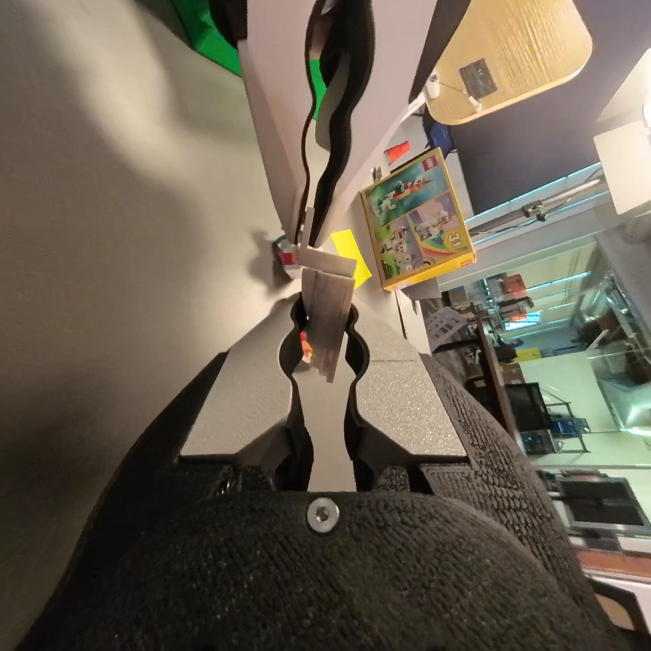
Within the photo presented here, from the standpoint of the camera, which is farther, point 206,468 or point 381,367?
point 381,367

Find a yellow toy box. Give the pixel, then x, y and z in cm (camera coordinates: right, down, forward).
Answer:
[417,225], at (14.7, -16.0, 43.7)

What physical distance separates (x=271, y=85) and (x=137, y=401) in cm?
13.5

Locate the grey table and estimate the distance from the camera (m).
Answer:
[105,246], 0.130 m

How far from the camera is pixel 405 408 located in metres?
0.07

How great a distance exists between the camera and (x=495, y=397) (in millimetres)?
2229

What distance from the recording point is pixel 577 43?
42.1 centimetres

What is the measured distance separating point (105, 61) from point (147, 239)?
0.11 meters

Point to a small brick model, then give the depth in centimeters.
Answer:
[287,255], 22.8 centimeters

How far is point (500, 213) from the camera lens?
4295 mm

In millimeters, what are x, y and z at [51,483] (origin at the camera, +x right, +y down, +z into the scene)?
(-96, 55, 95)

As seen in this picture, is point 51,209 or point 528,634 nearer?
point 528,634

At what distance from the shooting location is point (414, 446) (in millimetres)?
66

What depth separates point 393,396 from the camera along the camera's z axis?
0.08 metres

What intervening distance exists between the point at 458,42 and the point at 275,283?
0.59 m

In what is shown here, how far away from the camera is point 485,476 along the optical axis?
60mm

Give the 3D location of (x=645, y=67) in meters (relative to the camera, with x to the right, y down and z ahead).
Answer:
(0.497, -0.400, 0.424)

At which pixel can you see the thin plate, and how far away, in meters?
(310,225), 0.117 meters

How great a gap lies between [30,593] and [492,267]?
5.72 metres

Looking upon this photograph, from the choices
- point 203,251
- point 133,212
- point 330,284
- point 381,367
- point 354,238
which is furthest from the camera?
point 354,238

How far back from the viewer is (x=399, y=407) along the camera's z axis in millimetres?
76

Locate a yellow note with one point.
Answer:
(351, 245)
